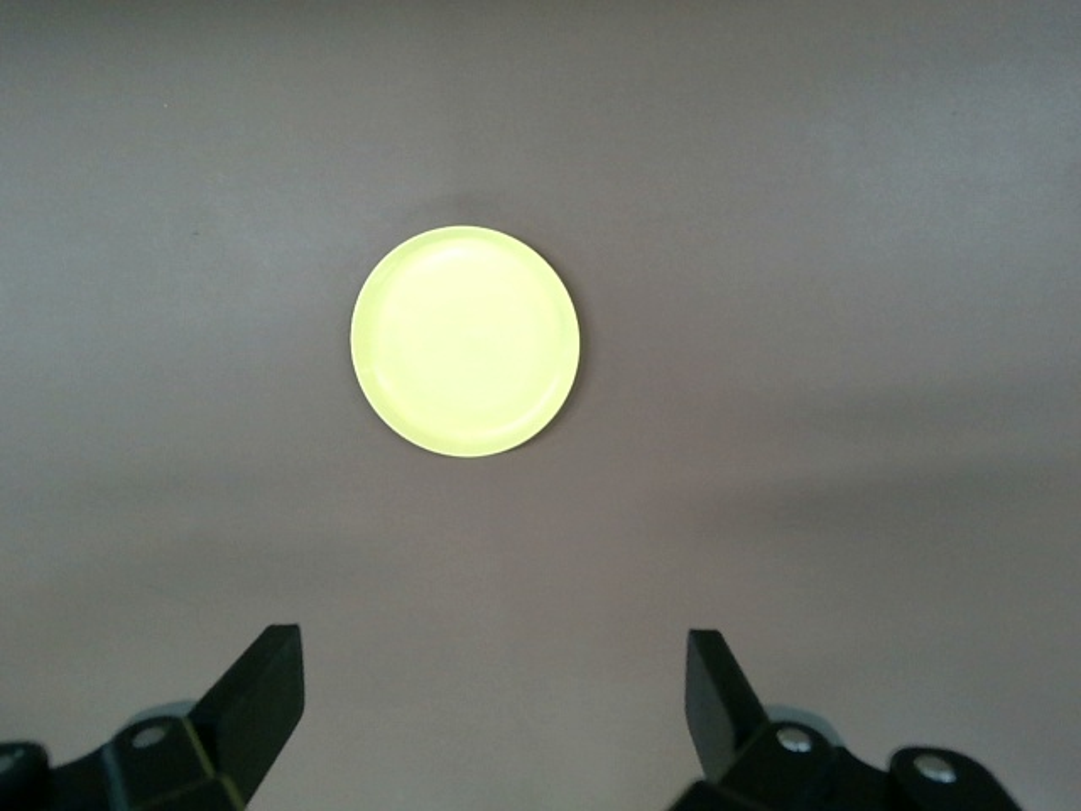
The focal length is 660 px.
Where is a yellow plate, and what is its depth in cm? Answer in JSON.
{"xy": [465, 338], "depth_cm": 54.0}
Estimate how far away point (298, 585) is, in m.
0.594
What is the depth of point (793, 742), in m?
0.103
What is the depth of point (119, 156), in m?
0.538
